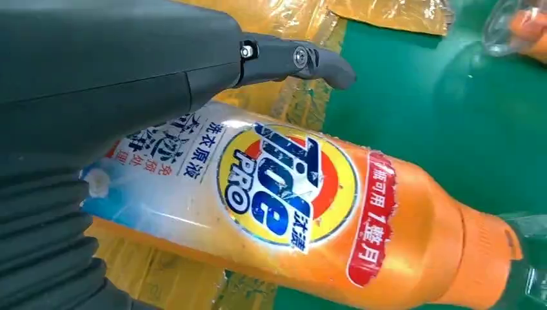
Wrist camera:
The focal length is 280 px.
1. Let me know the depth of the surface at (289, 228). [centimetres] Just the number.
11.7
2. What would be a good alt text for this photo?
A black robotic gripper reaches over an orange Tide PRO bottle lying on its side.
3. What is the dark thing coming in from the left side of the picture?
It is a black robotic gripper with a ribbed lower part and a jointed finger.
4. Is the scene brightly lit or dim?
Brightly lit
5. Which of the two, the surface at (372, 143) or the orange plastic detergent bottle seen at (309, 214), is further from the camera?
surface at (372, 143)
